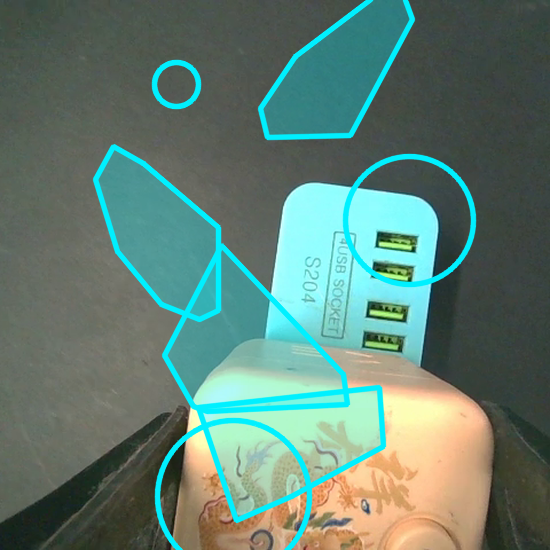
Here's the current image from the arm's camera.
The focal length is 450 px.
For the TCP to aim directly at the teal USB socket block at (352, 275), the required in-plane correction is 0.7 centimetres right and 1.1 centimetres up.
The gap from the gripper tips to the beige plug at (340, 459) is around 1.8 centimetres.
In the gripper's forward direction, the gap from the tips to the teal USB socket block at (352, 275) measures 5.4 centimetres.
